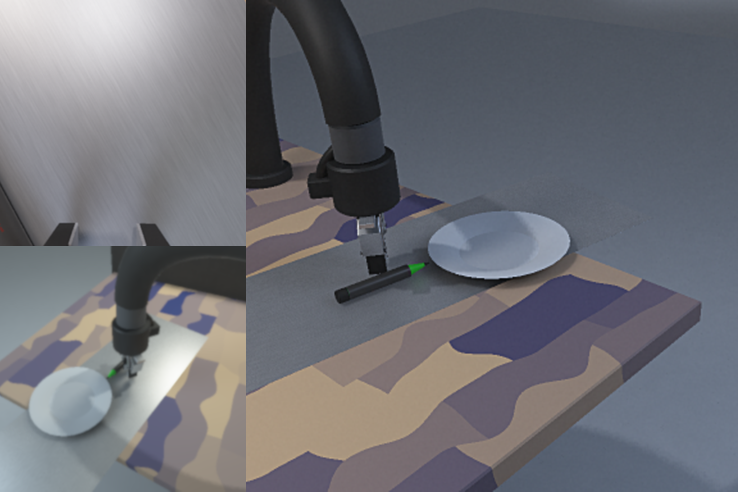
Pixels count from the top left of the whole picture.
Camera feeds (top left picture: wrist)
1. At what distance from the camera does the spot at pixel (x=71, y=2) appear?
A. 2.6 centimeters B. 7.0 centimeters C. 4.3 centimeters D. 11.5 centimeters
D.
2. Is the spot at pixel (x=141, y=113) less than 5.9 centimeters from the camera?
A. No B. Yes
A.
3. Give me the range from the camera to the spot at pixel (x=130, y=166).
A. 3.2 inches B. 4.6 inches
B.
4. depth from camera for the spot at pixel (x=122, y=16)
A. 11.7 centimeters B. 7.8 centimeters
A.
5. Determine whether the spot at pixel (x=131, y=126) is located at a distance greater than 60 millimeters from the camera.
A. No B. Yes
B.
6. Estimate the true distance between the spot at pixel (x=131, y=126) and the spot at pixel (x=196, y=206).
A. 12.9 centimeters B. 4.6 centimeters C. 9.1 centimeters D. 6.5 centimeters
B.
